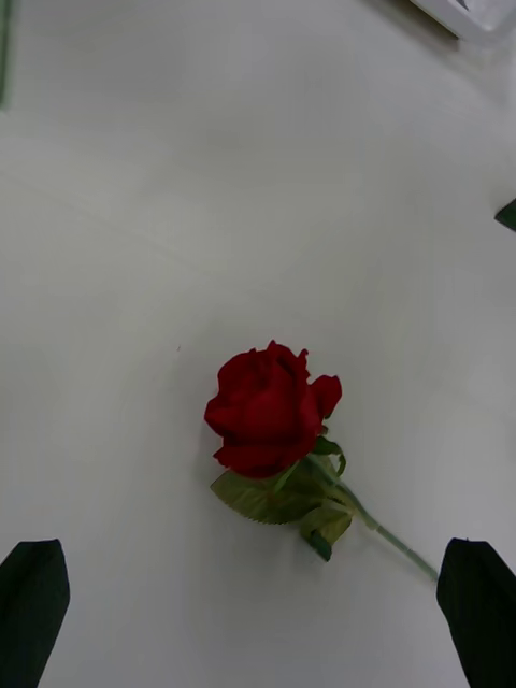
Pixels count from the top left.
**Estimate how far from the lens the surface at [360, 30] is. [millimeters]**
Maybe 482 millimeters.

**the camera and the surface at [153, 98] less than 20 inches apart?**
yep

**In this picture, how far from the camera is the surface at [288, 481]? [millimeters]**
279 millimeters or so.

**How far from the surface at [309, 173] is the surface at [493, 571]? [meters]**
Estimated: 0.360 meters.

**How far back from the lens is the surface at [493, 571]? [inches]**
About 3.4 inches.

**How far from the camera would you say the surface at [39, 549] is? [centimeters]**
Looks like 9.5 centimeters.

